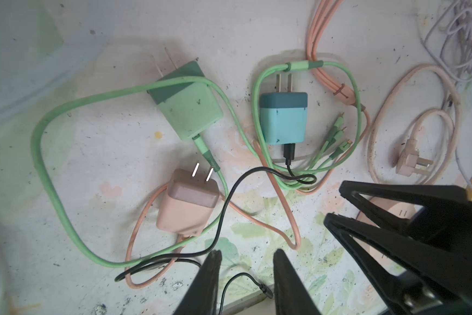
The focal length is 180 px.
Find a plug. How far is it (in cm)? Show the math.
Pixel: (187, 205)
Opposite edges: (177, 233), (199, 176)
Size in pixels = sqrt((199 - 177)^2 + (233 - 176)^2) = 61 px
Real size ≈ 5.0 cm
Distance = focal length * real size / size in pixels = 180 * 5.0 / 61 = 14.8 cm
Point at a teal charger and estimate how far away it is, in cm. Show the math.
Pixel: (283, 107)
Opposite edges: (259, 118), (306, 118)
Size in pixels = 306 - 259 = 47 px
Real size ≈ 4.5 cm
Distance = focal length * real size / size in pixels = 180 * 4.5 / 47 = 17.2 cm
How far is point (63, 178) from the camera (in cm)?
14.3
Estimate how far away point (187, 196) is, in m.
0.149
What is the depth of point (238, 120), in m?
0.179
